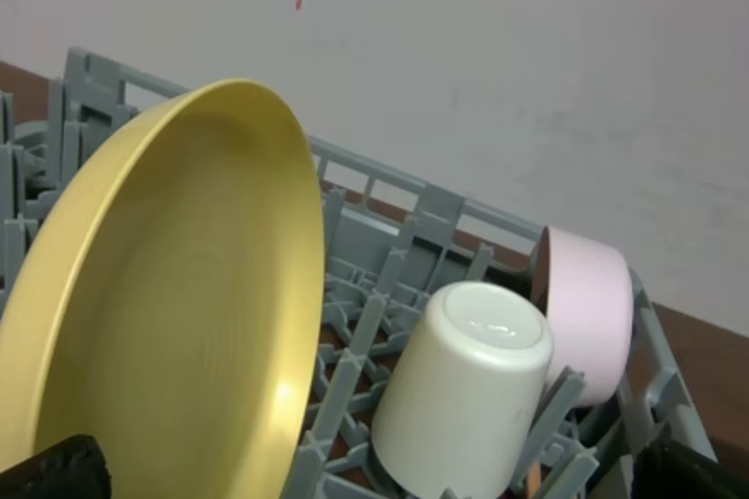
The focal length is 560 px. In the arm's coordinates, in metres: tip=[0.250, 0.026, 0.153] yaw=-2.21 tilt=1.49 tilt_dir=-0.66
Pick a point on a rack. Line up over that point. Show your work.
Rack: pixel (379, 257)
Going straight down, the gripper lands: below the image
Offset right in the image ≈ 0.052 m
Offset up in the image ≈ 0.326 m
Image right, in the arm's axes = (cos(yaw), sin(yaw)) = (cos(-2.21), sin(-2.21)) = (-0.597, -0.803)
Image up, in the arm's axes = (-sin(yaw), cos(yaw)) = (0.803, -0.597)
Move = offset right × image right + offset up × image up = 0.052 × (-0.597, -0.803) + 0.326 × (0.803, -0.597) = (0.231, -0.236) m
Target = tip + move = (0.250, 0.026) + (0.231, -0.236) = (0.481, -0.210) m
Length of the move = √(0.231² + (-0.236)²) = 0.330 m
Already lined up (within 0.02 m)? 0.330 ≥ 0.02, so no
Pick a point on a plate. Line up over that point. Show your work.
Plate: pixel (155, 341)
Going straight down, the gripper lands: below the image
Offset right in the image ≈ -0.056 m
Offset up in the image ≈ 0.083 m
Image right, in the arm's axes = (cos(yaw), sin(yaw)) = (cos(-2.21), sin(-2.21)) = (-0.597, -0.803)
Image up, in the arm's axes = (-sin(yaw), cos(yaw)) = (0.803, -0.597)
Move = offset right × image right + offset up × image up = -0.056 × (-0.597, -0.803) + 0.083 × (0.803, -0.597) = (0.100, -0.005) m
Target = tip + move = (0.250, 0.026) + (0.100, -0.005) = (0.350, 0.021) m
Length of the move = √(0.100² + (-0.005)²) = 0.100 m
Already lined up (within 0.02 m)? 0.100 ≥ 0.02, so no
